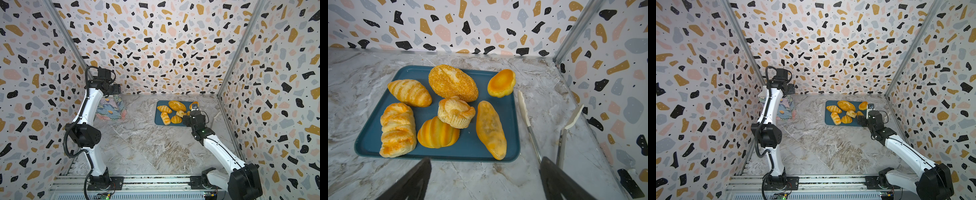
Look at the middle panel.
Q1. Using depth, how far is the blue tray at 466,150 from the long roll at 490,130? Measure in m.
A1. 0.076m

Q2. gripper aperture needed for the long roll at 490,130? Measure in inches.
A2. 2.4in

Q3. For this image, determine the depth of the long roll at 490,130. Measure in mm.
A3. 258mm

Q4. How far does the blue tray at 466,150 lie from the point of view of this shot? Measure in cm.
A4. 26.8cm

